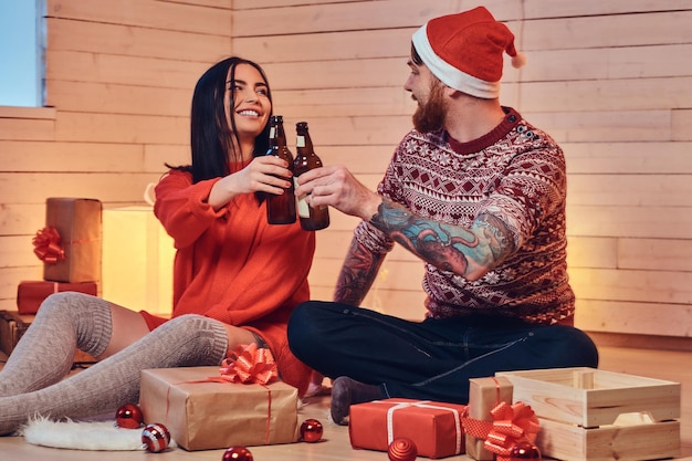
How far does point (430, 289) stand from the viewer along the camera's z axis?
279 centimetres

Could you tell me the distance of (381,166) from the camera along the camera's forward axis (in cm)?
453

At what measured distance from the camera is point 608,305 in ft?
13.6

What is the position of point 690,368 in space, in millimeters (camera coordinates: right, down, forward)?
(1134, 455, 3611)

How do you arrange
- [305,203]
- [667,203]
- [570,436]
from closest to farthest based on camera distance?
[570,436] → [305,203] → [667,203]

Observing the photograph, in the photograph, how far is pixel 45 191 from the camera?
4.33 metres

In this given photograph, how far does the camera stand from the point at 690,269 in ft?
13.1

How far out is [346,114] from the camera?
4.60 m

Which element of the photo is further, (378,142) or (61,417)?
(378,142)

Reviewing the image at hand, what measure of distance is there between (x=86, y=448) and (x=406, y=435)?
0.66 metres

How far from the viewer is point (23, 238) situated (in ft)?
14.1

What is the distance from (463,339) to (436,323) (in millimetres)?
105

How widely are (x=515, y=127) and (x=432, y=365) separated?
604mm

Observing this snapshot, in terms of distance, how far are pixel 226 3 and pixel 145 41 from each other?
0.43 metres

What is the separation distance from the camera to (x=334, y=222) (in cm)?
464

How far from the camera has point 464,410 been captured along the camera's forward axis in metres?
2.27

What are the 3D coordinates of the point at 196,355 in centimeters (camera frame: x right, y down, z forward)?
(-35, 29, 259)

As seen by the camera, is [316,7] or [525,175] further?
[316,7]

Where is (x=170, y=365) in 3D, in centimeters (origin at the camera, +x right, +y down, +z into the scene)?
(-41, 31, 255)

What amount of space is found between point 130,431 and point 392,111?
8.02 ft

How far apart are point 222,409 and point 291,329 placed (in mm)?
410

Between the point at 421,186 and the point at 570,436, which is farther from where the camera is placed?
the point at 421,186

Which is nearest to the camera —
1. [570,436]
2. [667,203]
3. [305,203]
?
[570,436]
